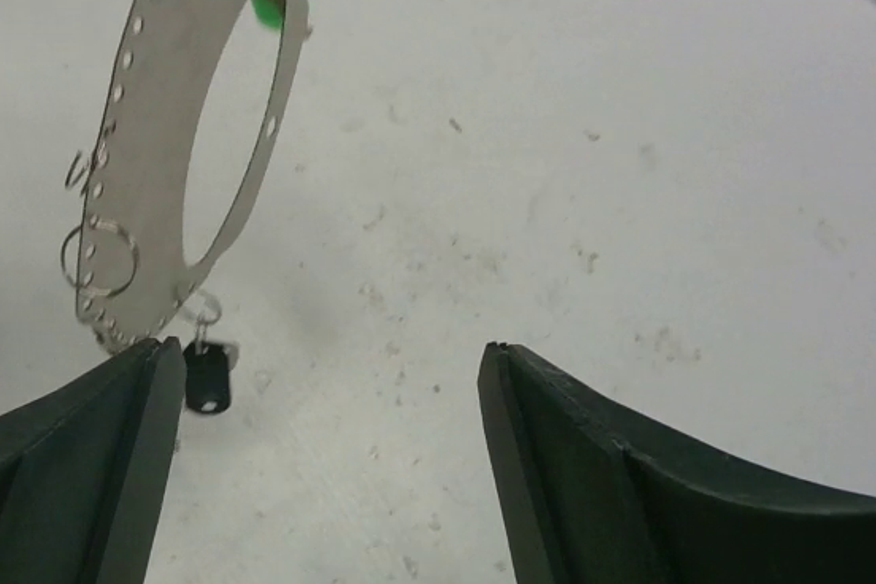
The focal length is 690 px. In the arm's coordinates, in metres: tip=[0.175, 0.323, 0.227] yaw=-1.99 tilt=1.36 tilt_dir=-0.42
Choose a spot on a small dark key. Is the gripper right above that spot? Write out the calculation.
Small dark key: pixel (210, 356)
Going straight down, the gripper lands at: (331, 514)
Gap right in the picture ≈ -0.066 m
Gap up in the picture ≈ 0.079 m
Picture right, in the arm's axes = (cos(yaw), sin(yaw)) = (cos(-1.99), sin(-1.99)) = (-0.407, -0.913)
Picture up, in the arm's axes = (-sin(yaw), cos(yaw)) = (0.913, -0.407)
Move = gap right × picture right + gap up × picture up = -0.066 × (-0.407, -0.913) + 0.079 × (0.913, -0.407) = (0.099, 0.028) m
New position = tip + move = (0.175, 0.323) + (0.099, 0.028) = (0.274, 0.351) m
Distance to move = √(0.099² + 0.028²) = 0.103 m
Lined up (within 0.02 m)? 0.103 ≥ 0.02, so no
